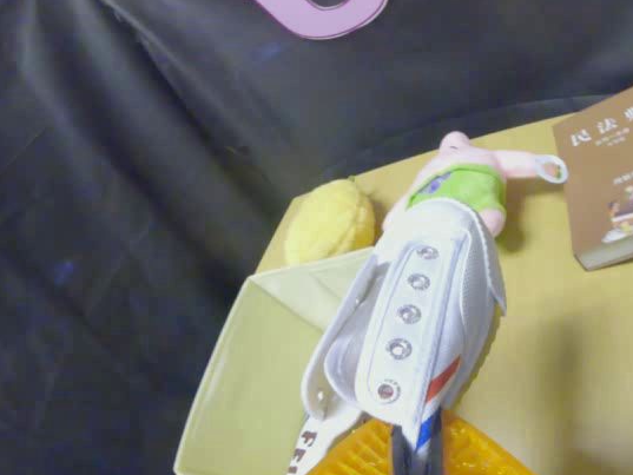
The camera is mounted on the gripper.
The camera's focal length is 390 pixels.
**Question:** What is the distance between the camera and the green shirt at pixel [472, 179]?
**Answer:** ~0.420m

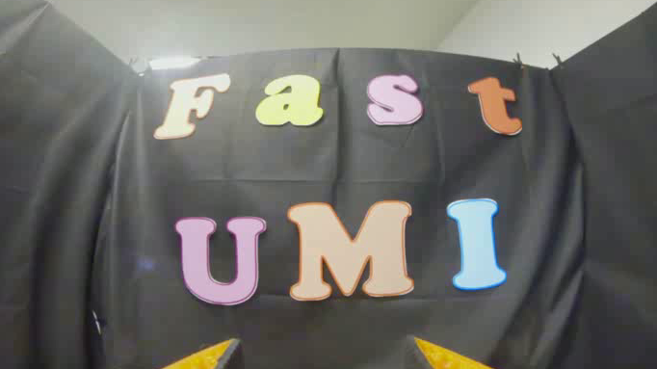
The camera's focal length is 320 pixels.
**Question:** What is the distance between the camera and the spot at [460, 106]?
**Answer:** ~1.067m

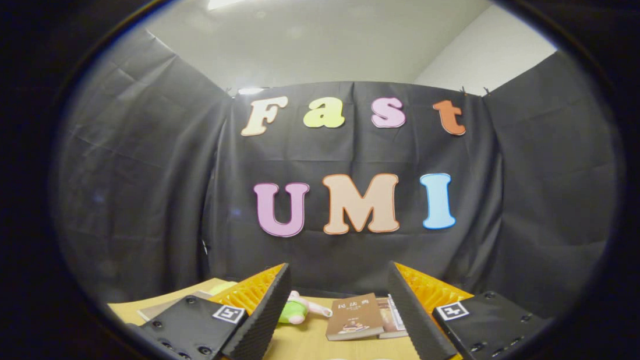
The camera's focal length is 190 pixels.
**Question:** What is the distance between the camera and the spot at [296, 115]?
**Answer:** ~1.115m

